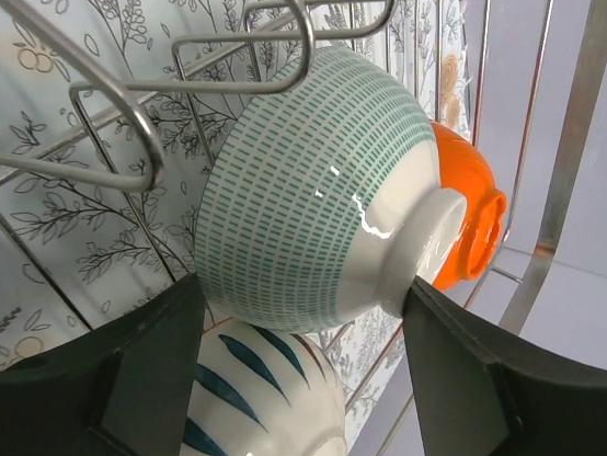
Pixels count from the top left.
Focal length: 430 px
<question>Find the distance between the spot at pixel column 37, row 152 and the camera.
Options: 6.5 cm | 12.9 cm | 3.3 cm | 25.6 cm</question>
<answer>12.9 cm</answer>
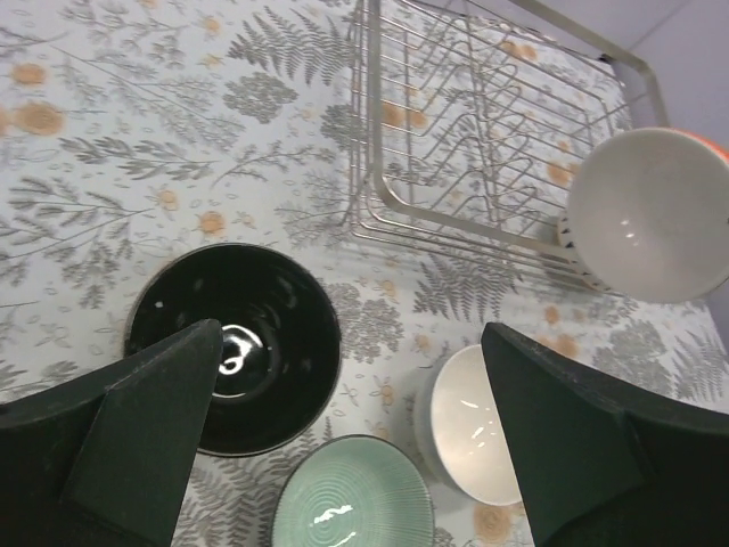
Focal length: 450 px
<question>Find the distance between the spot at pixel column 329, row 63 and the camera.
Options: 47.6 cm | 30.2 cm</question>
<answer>47.6 cm</answer>
